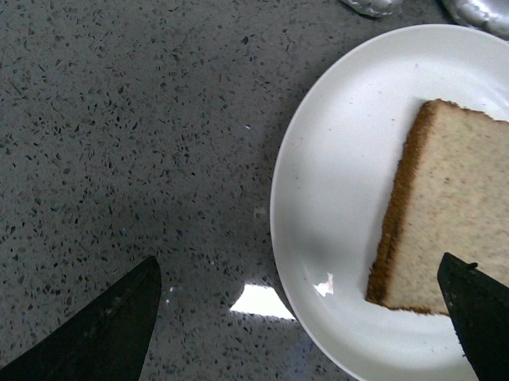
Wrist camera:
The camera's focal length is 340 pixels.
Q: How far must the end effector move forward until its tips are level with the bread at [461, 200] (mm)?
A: 65 millimeters
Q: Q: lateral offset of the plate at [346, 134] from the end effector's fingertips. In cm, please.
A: right by 3.1 centimeters
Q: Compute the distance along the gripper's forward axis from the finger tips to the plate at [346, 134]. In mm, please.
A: 88 millimeters
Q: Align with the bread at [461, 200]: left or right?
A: right
